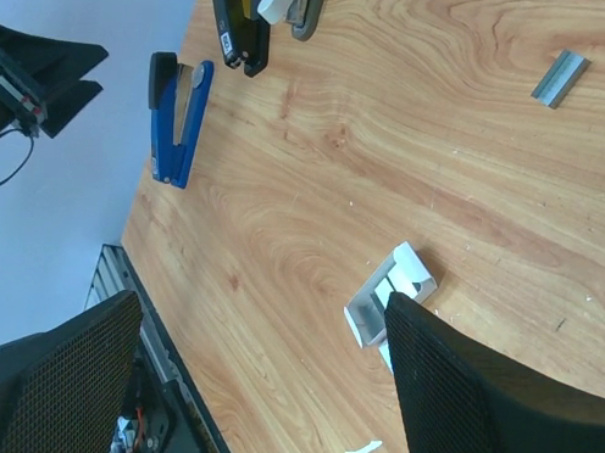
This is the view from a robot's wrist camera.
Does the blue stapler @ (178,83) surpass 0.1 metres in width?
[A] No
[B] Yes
[A]
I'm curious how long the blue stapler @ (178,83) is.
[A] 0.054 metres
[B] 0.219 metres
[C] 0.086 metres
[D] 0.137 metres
[D]
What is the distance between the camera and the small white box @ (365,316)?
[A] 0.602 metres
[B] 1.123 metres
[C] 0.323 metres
[C]
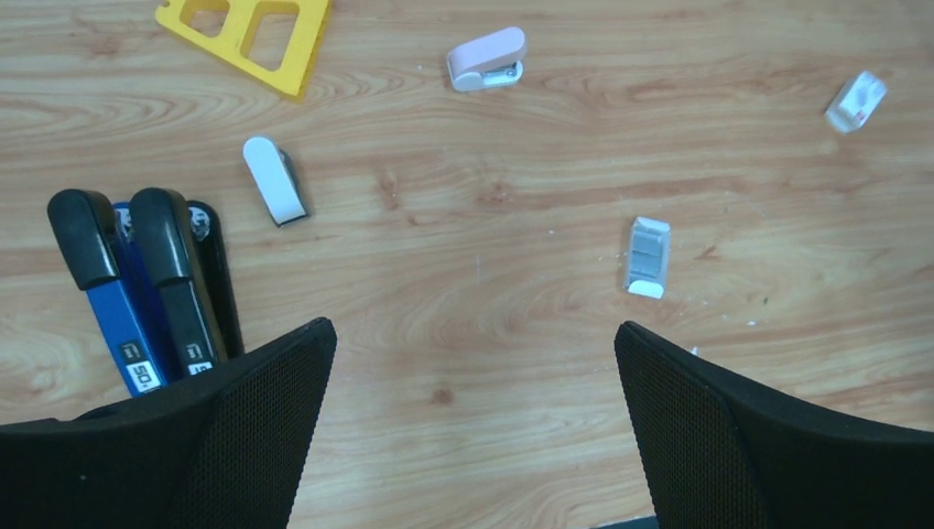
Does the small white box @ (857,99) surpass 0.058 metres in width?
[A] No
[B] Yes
[A]
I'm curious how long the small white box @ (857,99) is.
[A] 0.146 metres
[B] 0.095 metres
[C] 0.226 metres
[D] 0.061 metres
[D]
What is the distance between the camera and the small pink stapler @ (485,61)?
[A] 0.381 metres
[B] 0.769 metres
[A]
